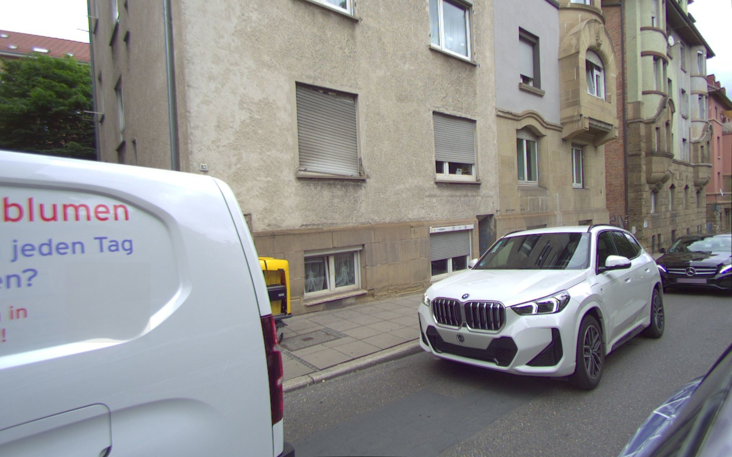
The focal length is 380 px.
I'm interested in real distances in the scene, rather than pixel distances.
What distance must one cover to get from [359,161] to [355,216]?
3.64 ft

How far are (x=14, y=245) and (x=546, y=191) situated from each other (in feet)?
46.4

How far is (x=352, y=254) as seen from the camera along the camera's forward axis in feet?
26.3

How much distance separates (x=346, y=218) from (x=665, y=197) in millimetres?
23377

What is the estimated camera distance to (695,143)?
1085 inches

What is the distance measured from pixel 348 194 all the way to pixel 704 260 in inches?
334

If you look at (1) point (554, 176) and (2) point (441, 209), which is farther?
(1) point (554, 176)

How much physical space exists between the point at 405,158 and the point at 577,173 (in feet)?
33.6

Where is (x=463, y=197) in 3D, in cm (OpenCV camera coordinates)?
(270, -68, 997)

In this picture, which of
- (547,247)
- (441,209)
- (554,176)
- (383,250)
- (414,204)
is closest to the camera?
(547,247)

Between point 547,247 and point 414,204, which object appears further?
point 414,204

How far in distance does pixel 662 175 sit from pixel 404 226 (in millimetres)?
19490

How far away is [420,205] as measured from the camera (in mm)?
8989

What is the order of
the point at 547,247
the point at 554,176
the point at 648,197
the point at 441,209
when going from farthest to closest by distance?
the point at 648,197, the point at 554,176, the point at 441,209, the point at 547,247

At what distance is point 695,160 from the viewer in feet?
89.0

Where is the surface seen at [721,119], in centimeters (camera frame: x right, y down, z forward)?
(3288, -925, 3458)

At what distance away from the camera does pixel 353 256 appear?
798 cm

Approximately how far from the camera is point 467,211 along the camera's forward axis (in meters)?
10.1

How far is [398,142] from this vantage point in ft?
27.9

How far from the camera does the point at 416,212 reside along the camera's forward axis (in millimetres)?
8878

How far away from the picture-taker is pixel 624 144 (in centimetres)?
2043

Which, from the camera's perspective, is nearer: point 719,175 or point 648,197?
point 648,197

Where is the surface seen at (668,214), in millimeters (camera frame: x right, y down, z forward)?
(18416, -559, 22655)
